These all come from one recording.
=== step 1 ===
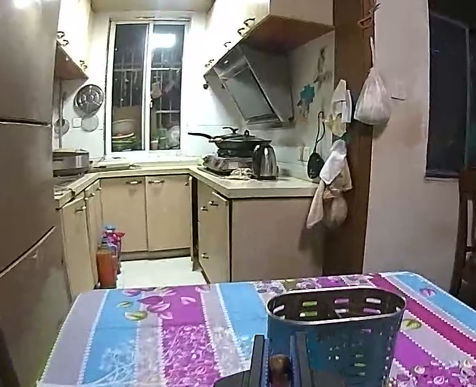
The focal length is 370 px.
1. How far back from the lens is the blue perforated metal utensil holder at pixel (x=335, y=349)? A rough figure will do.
Depth: 0.3 m.
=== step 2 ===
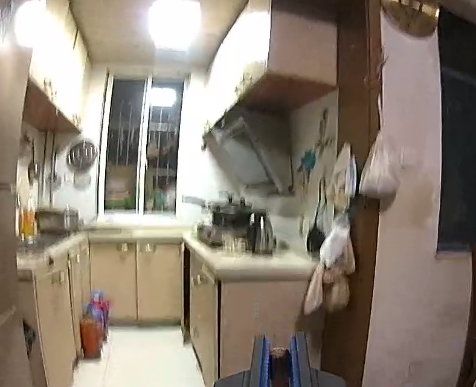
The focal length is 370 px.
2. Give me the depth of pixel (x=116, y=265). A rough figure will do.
2.8 m.
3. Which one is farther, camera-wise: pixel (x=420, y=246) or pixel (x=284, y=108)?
It's pixel (x=284, y=108).
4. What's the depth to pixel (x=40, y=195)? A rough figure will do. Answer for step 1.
Its depth is about 1.1 m.
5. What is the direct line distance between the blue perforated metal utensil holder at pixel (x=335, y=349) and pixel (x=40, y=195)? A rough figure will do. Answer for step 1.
1.0 m or so.
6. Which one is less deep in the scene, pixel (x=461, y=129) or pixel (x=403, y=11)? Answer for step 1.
Pixel (x=403, y=11), I think.
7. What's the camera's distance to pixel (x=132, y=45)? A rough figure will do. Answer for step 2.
2.9 m or so.
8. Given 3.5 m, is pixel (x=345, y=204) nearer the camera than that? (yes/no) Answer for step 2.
yes
